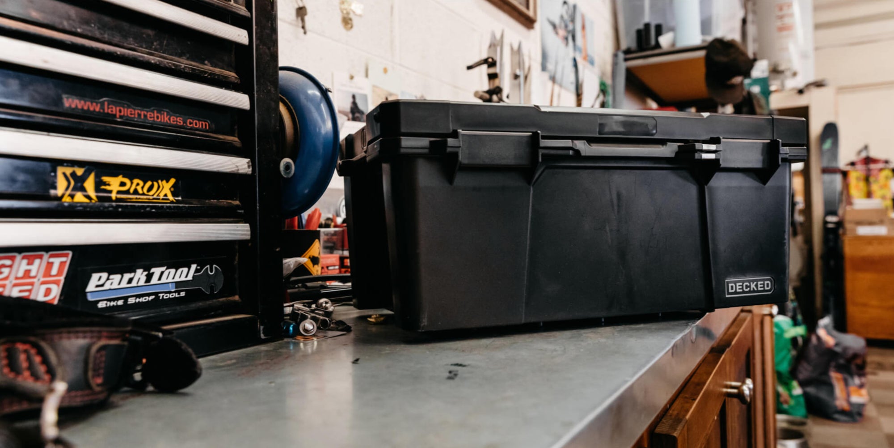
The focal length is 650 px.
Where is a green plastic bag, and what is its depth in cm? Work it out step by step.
Pixel: (784, 368)
Opposite edges: (783, 315), (790, 415)
Apparent span = sqrt((790 - 783)^2 + (415 - 315)^2) = 100 px
True span ≈ 41.1 cm
Depth = focal length * true span / apparent span = 650 * 41.1 / 100 = 267.1 cm
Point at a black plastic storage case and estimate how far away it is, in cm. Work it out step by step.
Pixel: (564, 211)
Opposite edges: (349, 215), (789, 208)
Apparent span = sqrt((789 - 349)^2 + (215 - 208)^2) = 440 px
True span ≈ 63.6 cm
Depth = focal length * true span / apparent span = 650 * 63.6 / 440 = 94.0 cm
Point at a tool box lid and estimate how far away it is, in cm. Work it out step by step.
Pixel: (573, 121)
Opposite edges: (369, 117), (805, 128)
Apparent span = sqrt((805 - 369)^2 + (128 - 117)^2) = 436 px
True span ≈ 61.6 cm
Depth = focal length * true span / apparent span = 650 * 61.6 / 436 = 91.8 cm
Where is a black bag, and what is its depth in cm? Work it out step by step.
Pixel: (834, 373)
Opposite edges: (826, 316), (840, 421)
Apparent span = sqrt((840 - 826)^2 + (421 - 316)^2) = 106 px
True span ≈ 43.9 cm
Depth = focal length * true span / apparent span = 650 * 43.9 / 106 = 269.2 cm
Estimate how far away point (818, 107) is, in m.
3.48
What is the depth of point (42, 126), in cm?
72.9
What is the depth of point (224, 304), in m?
0.86
